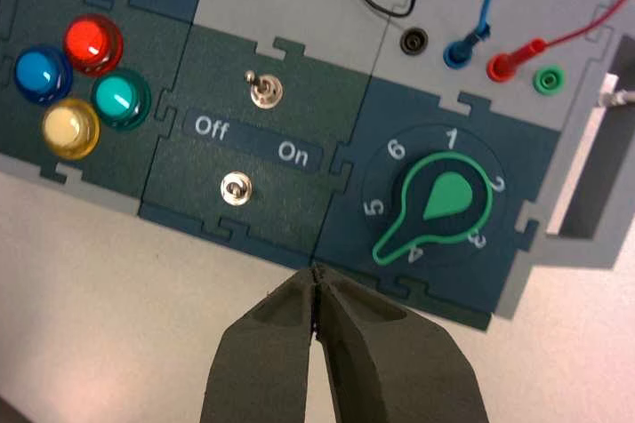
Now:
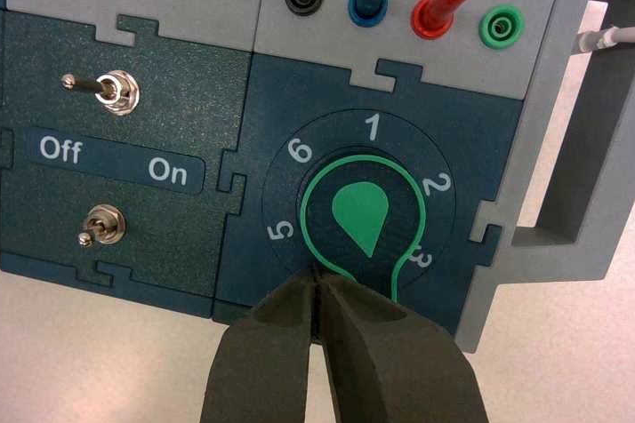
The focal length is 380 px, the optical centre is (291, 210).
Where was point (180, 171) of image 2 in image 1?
[302, 155]
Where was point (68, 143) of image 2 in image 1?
[218, 124]
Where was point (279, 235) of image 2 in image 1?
[372, 210]
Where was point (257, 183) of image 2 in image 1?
[360, 170]
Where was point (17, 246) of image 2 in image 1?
[158, 199]
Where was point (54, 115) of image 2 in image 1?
[212, 101]
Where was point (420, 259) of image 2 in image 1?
[476, 240]
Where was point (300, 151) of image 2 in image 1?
[396, 150]
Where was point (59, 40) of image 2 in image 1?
[227, 49]
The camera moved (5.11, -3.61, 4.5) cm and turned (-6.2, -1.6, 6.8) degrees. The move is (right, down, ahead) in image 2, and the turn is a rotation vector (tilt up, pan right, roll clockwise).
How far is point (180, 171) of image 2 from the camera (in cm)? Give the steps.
Match in image 1: (302, 155)
Lens distortion: small
Without the rotation = (302, 155) rotated by (6.2, 1.6, -6.8) degrees = (304, 111)
Disparity in x = 304 - 180 = 124 px
Pixels from centre = 304 - 291 = 13 px
Depth = (focal length * move right - pixels from centre * move ahead) / disparity = (380 * 5.11 - 13 * 4.5) / 124 = (1941.8 - 58.5) / 124 = 1883.3 / 124 = 15.2 cm
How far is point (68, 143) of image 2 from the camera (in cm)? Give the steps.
Match in image 1: (218, 124)
Lens distortion: small
Without the rotation = (218, 124) rotated by (6.2, 1.6, -6.8) degrees = (215, 89)
Disparity in x = 215 - 68 = 147 px
Pixels from centre = 215 - 291 = -76 px
Depth = (focal length * move right - pixels from centre * move ahead) / disparity = (380 * 5.11 - (-76) * 4.5) / 147 = (1941.8 - (-342)) / 147 = 2283.8 / 147 = 15.5 cm
